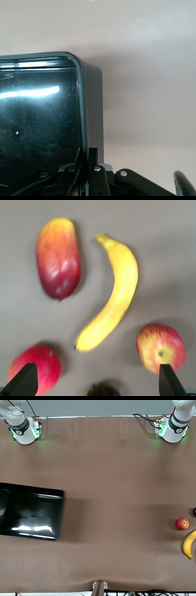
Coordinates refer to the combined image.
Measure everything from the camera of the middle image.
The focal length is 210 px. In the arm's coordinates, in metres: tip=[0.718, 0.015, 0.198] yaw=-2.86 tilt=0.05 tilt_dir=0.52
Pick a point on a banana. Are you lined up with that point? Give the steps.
Banana: at (112, 300)
Where the gripper would land: (109, 327)
Error right in the image ≈ 0.006 m
Error up in the image ≈ 0.041 m
Image right, in the arm's axes = (cos(yaw), sin(yaw)) = (cos(-2.86), sin(-2.86)) = (-0.961, -0.278)
Image up, in the arm's axes = (-sin(yaw), cos(yaw)) = (0.278, -0.961)
Move = error right × image right + error up × image up = 0.006 × (-0.961, -0.278) + 0.041 × (0.278, -0.961) = (0.006, -0.041) m
New position = tip + move = (0.718, 0.015) + (0.006, -0.041) = (0.724, -0.026) m
Distance to move = √(0.006² + (-0.041)²) = 0.041 m
Lined up (within 0.02 m)? 0.041 ≥ 0.02, so no
